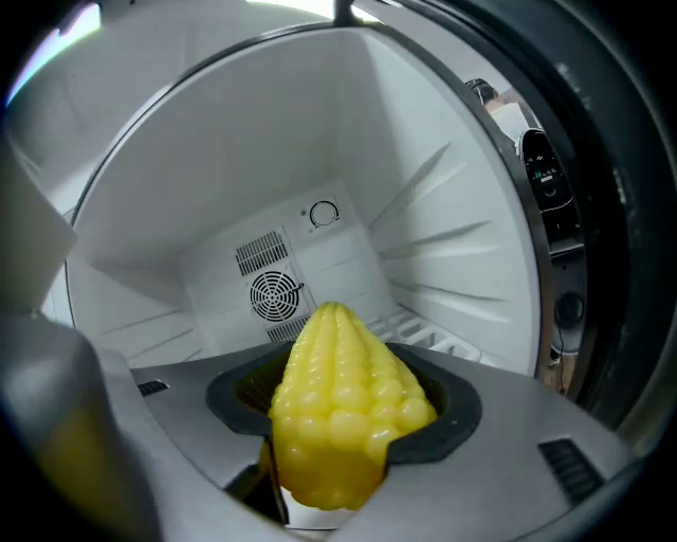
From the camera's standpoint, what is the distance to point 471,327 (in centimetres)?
9.0

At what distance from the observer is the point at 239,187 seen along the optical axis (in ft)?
0.543

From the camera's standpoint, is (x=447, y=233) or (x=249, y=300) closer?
(x=447, y=233)

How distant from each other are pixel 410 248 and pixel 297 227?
0.177m

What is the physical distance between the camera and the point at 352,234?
0.815 feet

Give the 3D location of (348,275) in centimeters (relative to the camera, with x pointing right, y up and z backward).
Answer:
(1.4, -1.4, -25.1)

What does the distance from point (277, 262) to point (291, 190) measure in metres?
0.114

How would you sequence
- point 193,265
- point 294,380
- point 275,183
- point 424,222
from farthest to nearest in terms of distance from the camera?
point 193,265 → point 275,183 → point 424,222 → point 294,380

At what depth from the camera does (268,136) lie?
115 mm

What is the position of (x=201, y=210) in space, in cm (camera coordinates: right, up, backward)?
(-17.9, 7.3, -16.2)

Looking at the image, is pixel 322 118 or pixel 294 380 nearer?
pixel 294 380

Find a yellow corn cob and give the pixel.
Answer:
[344, 414]

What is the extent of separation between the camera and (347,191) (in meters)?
0.237

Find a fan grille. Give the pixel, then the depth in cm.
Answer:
(276,293), 24.2 cm

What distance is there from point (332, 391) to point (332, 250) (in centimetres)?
20.3

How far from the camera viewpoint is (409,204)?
11.2cm

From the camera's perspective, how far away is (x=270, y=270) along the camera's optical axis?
244 millimetres

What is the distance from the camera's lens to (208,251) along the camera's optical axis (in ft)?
0.782

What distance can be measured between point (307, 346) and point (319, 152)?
200 millimetres
